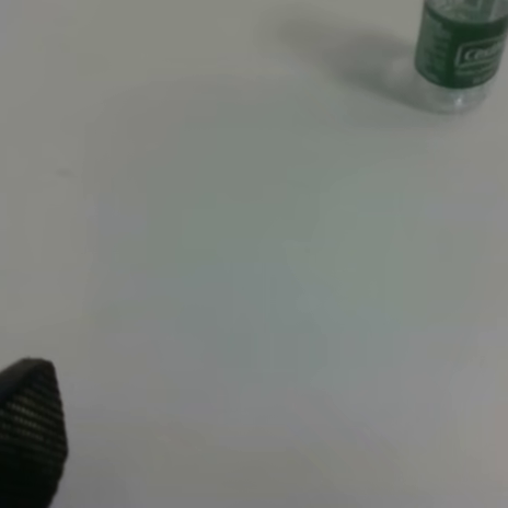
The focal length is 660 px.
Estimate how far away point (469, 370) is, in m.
0.351
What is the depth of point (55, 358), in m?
0.354
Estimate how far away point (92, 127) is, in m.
0.469
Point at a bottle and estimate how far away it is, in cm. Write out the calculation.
Location: (468, 15)
Edges: (419, 37), (502, 50)
Apparent span = sqrt((502 - 419)^2 + (50 - 37)^2) = 84 px
True span ≈ 5.4 cm
Depth = focal length * true span / apparent span = 660 * 5.4 / 84 = 42.4 cm
